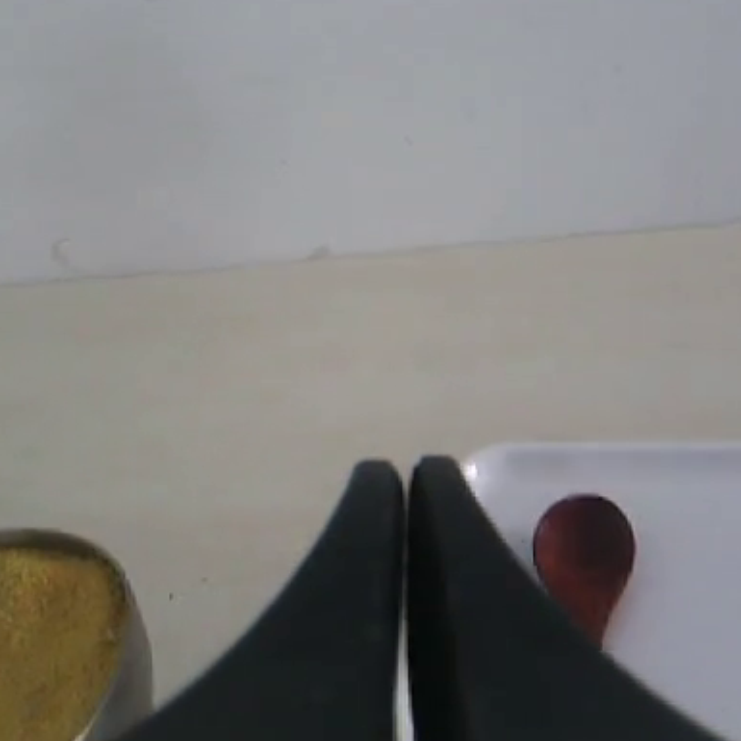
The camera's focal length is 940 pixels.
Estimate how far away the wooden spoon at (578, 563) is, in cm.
36.5
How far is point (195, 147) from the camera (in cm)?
70.3
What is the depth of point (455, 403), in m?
0.530
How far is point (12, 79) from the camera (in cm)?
69.9
